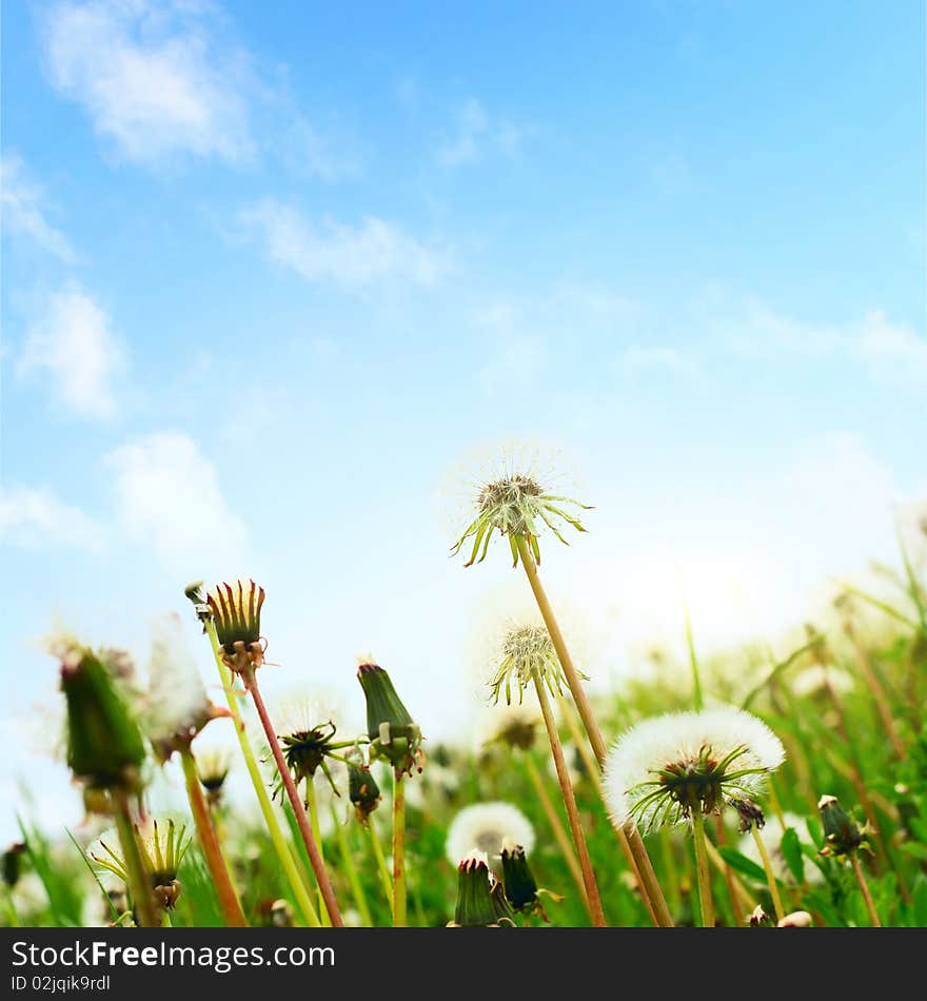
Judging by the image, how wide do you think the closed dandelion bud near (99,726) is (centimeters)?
1.2 centimeters
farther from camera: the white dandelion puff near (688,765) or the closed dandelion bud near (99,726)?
the white dandelion puff
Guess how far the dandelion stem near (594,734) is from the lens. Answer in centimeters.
38.5 centimeters
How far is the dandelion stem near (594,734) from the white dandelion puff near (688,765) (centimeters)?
2.4 centimeters
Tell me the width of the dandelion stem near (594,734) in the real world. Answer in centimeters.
0.3 centimeters
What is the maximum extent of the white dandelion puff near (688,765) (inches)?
1.7 inches
